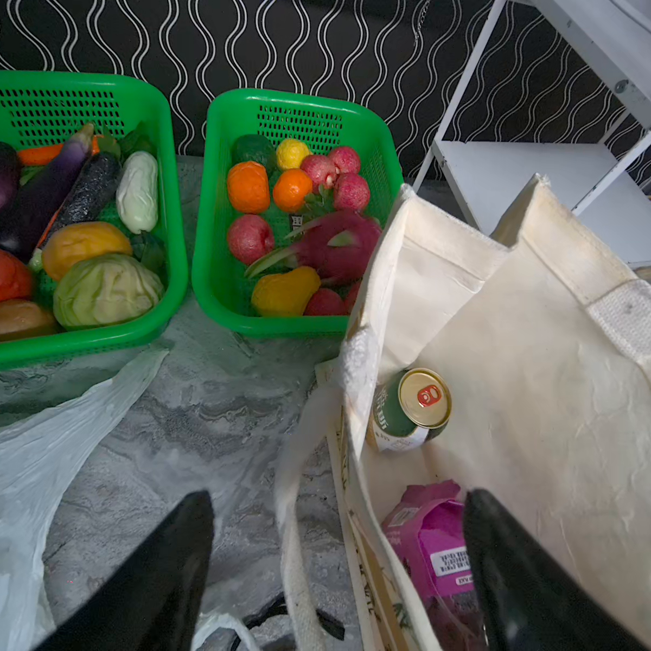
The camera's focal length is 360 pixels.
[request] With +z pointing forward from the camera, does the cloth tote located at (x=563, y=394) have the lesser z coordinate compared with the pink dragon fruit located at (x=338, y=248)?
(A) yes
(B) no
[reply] A
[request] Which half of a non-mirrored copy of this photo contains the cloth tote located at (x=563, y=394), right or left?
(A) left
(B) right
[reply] B
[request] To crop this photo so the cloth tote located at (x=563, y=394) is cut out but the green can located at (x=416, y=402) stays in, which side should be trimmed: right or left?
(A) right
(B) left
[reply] A
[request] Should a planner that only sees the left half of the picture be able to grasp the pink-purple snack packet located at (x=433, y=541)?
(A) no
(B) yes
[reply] A
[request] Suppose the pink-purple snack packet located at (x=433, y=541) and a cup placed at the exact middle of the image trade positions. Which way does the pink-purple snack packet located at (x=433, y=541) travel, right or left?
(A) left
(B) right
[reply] A
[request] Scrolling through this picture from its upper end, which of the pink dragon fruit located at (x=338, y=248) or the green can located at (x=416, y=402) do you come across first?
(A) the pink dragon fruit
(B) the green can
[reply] A
